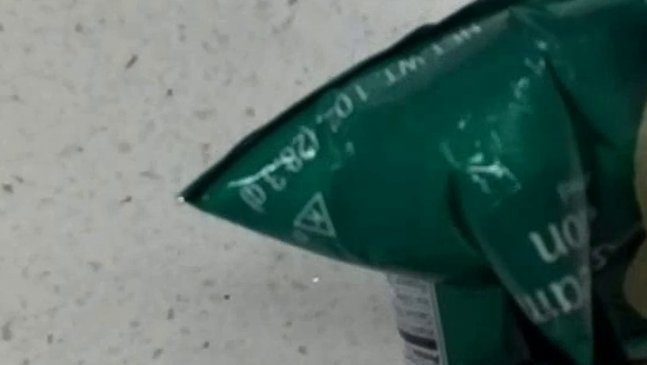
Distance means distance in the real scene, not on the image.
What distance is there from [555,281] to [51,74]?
13.3cm

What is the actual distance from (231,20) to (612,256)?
4.14 inches

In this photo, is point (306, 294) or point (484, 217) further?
point (306, 294)

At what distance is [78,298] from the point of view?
0.218 m

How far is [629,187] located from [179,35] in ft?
0.366

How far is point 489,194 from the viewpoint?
12.0 cm

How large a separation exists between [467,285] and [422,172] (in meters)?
0.022

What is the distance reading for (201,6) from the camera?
7.97 inches

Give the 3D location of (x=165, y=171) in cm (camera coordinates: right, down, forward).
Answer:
(-3.8, -0.2, 21.1)

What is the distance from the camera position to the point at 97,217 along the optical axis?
21.4 cm

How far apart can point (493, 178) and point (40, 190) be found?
0.426ft

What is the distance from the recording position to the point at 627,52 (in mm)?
136

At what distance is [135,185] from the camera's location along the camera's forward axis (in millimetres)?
212

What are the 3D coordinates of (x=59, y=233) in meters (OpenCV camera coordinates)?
(-0.064, 0.013, 0.215)

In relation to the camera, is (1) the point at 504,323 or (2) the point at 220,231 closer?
(1) the point at 504,323

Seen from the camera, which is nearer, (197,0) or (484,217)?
(484,217)

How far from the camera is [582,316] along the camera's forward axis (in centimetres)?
12.6

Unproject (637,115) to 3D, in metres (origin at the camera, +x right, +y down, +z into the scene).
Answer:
(0.051, -0.011, 0.136)

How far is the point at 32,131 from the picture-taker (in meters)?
0.210

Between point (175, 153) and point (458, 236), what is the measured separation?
102 millimetres

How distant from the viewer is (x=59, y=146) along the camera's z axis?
210 mm
